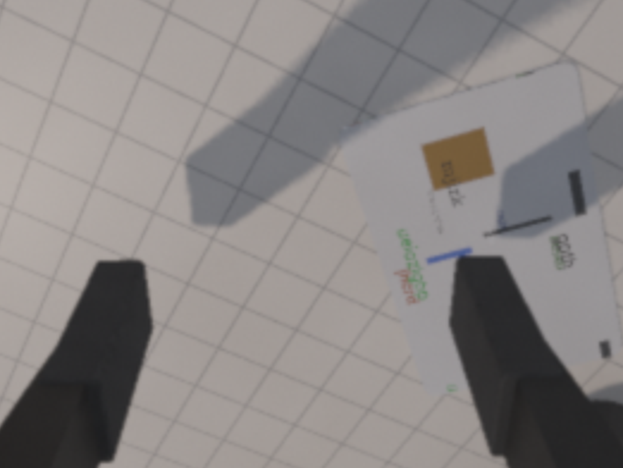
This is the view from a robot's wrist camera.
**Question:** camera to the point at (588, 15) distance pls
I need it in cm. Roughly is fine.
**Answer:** 14 cm

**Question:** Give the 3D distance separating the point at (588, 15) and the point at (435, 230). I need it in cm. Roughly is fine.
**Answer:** 6 cm

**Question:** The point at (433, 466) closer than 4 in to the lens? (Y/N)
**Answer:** N

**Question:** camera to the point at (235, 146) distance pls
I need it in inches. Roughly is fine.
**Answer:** 6 in

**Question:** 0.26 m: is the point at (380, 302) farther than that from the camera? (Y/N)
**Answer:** N

